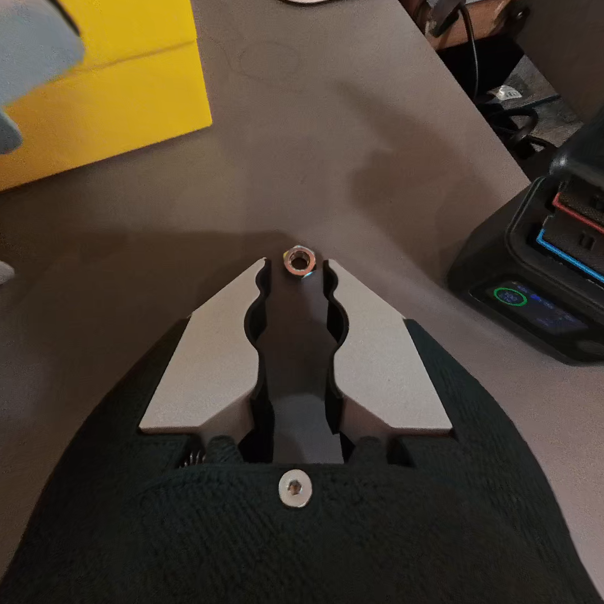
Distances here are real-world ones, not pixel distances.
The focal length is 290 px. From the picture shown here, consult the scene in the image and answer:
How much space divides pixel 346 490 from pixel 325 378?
0.092 meters

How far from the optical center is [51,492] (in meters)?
0.054

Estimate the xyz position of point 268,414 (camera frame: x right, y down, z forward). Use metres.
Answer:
(-0.016, 0.052, 0.136)

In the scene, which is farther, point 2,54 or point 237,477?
point 237,477

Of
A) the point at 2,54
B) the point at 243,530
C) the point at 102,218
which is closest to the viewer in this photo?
the point at 2,54

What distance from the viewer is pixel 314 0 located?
0.204 m

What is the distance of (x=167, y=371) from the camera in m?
0.077

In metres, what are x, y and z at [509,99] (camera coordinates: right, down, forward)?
(0.200, -0.196, 0.274)

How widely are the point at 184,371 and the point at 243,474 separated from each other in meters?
0.034

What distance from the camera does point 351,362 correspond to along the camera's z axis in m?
0.081

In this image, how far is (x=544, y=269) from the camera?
0.107 meters

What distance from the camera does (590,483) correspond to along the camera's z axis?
0.136 metres

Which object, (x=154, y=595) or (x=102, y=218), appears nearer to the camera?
(x=154, y=595)

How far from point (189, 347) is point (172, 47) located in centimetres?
13.4

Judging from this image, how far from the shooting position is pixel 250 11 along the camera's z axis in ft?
0.669

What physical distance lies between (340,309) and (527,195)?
91 millimetres

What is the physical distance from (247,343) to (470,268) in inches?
4.24

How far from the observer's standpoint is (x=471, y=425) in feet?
0.216

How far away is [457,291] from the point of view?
0.484ft

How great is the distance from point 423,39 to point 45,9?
26.6 cm

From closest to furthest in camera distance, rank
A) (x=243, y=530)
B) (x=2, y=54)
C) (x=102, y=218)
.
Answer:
1. (x=2, y=54)
2. (x=243, y=530)
3. (x=102, y=218)

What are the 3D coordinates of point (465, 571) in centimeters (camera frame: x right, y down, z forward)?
(2.3, 3.8, 4.4)

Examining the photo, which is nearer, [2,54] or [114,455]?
[2,54]
